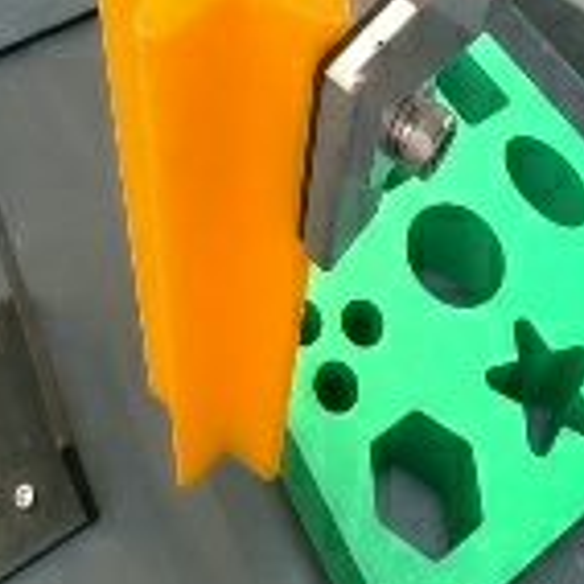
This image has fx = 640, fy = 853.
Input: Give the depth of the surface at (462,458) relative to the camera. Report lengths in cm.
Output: approximately 32.2 centimeters
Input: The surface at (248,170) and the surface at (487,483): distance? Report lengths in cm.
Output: approximately 21.3 centimeters
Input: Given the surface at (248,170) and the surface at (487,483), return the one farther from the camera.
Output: the surface at (487,483)
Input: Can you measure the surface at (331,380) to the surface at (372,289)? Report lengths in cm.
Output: approximately 4.2 centimeters
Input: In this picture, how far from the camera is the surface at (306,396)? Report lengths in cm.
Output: approximately 31.7 centimeters
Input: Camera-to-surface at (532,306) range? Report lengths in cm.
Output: approximately 35.1 centimeters
